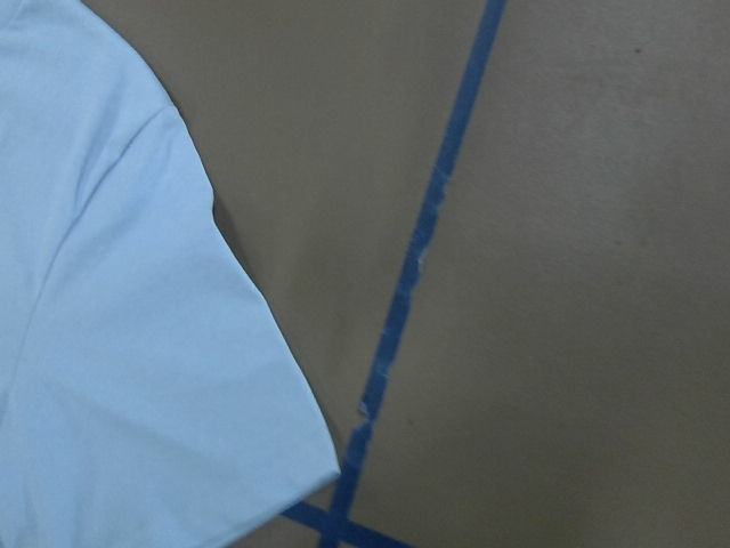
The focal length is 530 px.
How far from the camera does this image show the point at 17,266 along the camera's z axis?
1.000 ft

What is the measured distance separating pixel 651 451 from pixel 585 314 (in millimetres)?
65

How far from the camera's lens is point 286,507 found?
0.837 ft

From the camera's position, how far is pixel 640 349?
239 mm

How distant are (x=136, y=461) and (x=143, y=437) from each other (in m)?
0.012

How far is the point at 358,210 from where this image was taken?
0.900 ft

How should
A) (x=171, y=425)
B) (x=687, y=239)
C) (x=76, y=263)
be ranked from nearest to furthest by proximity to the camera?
(x=687, y=239), (x=171, y=425), (x=76, y=263)

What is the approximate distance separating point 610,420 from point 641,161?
12.2cm

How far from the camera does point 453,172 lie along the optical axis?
268 millimetres

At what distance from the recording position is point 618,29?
0.264 meters

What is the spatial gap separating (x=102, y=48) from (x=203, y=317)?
7.15 inches

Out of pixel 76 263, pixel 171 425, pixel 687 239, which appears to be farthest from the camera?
pixel 76 263

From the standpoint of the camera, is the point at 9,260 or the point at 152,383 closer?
the point at 152,383

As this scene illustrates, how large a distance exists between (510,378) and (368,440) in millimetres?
73

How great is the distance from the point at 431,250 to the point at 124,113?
19.9 centimetres

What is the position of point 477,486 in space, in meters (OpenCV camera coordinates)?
(0.051, 0.098, 0.241)

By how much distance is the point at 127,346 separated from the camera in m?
0.286

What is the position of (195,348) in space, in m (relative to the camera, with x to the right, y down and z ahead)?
(-0.090, 0.040, 0.278)

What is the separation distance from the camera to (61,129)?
317mm

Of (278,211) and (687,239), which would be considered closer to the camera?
(687,239)

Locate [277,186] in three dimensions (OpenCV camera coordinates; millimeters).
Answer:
(-48, -46, 285)

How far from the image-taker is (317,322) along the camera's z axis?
26.8 centimetres

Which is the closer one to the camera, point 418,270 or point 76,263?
point 418,270
